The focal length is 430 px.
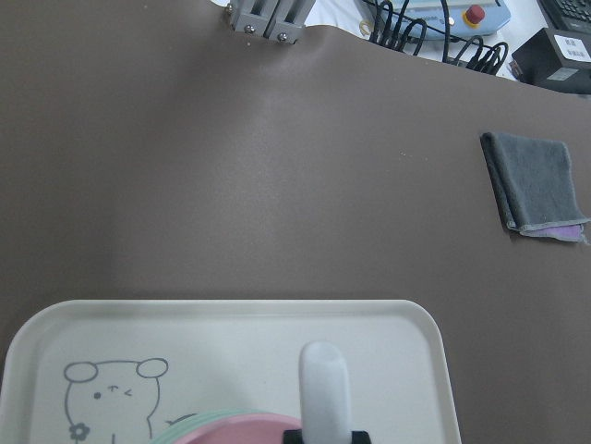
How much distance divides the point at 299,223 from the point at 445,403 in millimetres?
188

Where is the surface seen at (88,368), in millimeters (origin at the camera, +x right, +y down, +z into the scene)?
(-126, 87, 259)

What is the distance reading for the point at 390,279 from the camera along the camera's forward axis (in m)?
0.373

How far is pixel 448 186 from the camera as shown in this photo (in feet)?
1.452

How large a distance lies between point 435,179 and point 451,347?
6.54 inches

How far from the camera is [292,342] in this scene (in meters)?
0.316

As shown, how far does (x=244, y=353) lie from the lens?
11.82 inches

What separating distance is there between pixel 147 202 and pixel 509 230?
14.33 inches

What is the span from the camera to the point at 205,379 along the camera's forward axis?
284 millimetres

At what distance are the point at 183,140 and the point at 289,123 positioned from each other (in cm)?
10.0

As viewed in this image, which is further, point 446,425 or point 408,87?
point 408,87

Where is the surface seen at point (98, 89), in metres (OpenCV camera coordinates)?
(-0.152, -0.104, 0.330)

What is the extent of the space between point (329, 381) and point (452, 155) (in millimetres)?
369

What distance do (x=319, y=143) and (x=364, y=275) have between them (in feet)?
0.416

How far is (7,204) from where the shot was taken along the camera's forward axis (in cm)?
27.7

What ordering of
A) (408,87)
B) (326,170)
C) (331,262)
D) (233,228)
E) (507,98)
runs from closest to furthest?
(233,228), (331,262), (326,170), (408,87), (507,98)

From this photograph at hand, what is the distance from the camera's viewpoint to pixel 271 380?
301 mm

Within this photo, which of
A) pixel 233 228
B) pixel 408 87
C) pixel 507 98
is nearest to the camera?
pixel 233 228

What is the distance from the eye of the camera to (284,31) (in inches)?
16.03

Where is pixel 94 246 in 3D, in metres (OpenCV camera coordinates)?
(-0.135, 0.015, 0.289)

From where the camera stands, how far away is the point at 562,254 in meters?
0.475

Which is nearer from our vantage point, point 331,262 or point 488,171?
point 331,262

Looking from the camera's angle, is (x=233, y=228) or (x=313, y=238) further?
(x=313, y=238)
